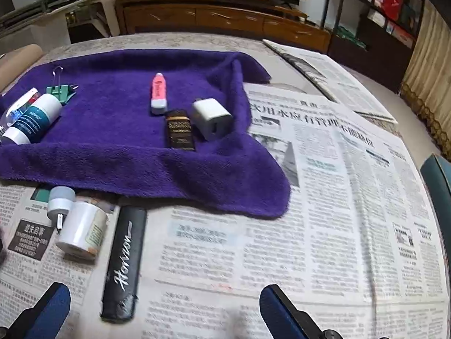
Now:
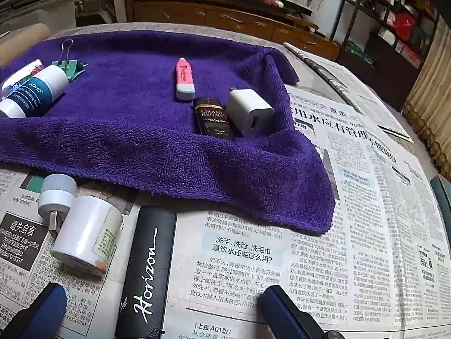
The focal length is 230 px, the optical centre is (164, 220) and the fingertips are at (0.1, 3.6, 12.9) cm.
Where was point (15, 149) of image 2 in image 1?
[24, 168]
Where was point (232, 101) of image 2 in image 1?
[195, 111]
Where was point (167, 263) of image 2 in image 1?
[139, 247]
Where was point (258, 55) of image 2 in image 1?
[226, 61]
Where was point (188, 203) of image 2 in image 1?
[156, 201]
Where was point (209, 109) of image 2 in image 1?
[176, 121]
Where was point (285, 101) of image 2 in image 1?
[240, 106]
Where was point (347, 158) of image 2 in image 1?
[312, 147]
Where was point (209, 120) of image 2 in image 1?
[174, 131]
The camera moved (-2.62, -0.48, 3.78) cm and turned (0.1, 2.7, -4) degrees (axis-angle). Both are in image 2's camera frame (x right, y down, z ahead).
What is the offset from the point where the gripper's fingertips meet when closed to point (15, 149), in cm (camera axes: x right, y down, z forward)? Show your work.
Match in image 1: (24, 168)
Lens distortion: too large to triangulate
Estimated depth: about 13.5 cm
Right of the camera: about -10.7 cm
Down from the camera: about -5.2 cm
Offset = (right, down, depth) - fingertips = (-10.7, -5.2, 13.5) - (0.1, 3.6, 12.9) = (-10.8, -8.8, 0.6) cm
Between the fingers? no
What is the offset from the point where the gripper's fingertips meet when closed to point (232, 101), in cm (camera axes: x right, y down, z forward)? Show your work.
Match in image 1: (195, 111)
Lens distortion: too large to triangulate
Estimated depth: about 15.0 cm
Right of the camera: about 5.1 cm
Down from the camera: about -8.9 cm
Offset = (right, down, depth) - fingertips = (5.1, -8.9, 15.0) - (0.1, 3.6, 12.9) = (5.0, -12.5, 2.1) cm
Between the fingers? no
